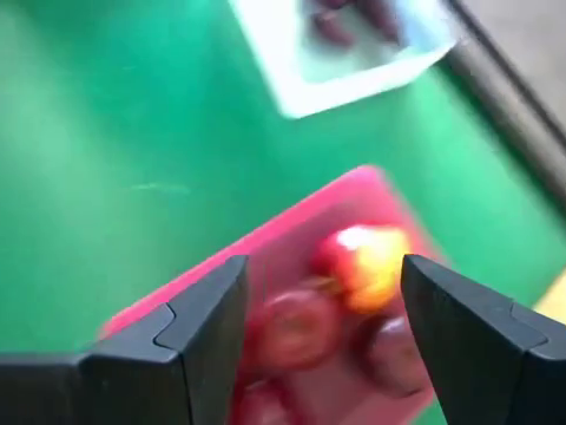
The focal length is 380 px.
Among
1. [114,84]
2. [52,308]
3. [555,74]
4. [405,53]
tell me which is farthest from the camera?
[555,74]

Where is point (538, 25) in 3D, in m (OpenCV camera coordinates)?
(1.269, -0.929, 1.830)

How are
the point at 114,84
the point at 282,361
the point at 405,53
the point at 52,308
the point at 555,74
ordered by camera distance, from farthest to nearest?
the point at 555,74 > the point at 405,53 > the point at 114,84 > the point at 52,308 > the point at 282,361

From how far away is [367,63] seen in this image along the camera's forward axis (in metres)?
0.455

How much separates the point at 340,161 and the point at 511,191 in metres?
0.211

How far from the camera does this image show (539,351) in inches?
2.22

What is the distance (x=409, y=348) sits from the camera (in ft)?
0.976

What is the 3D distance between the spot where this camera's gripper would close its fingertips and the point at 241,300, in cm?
3.0

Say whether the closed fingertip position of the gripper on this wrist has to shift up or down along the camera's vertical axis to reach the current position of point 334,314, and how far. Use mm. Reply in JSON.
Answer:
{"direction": "down", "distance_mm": 60}

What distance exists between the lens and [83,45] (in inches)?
15.87

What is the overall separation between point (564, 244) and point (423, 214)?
179 mm

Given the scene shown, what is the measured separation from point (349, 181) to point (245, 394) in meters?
0.196

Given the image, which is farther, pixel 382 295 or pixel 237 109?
pixel 237 109

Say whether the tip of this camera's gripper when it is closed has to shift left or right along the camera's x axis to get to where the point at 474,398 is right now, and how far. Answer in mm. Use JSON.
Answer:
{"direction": "right", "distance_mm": 21}

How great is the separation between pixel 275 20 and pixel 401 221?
283mm

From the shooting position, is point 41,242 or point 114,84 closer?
point 41,242

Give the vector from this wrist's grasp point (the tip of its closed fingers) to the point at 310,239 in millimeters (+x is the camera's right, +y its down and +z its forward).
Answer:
(12, 7, 261)

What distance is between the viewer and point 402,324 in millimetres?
304

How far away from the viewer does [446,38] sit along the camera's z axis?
15.55 inches

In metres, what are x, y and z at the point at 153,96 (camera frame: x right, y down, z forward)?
(-0.132, -0.119, 0.400)

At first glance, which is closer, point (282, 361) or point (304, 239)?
point (282, 361)

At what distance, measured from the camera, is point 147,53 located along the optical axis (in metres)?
0.412

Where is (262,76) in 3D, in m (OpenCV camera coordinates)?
(-0.022, -0.151, 0.427)

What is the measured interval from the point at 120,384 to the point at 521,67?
7.049ft

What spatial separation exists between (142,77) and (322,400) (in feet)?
1.191

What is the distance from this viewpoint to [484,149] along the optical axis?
1.473 feet

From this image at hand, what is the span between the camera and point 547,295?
405 millimetres
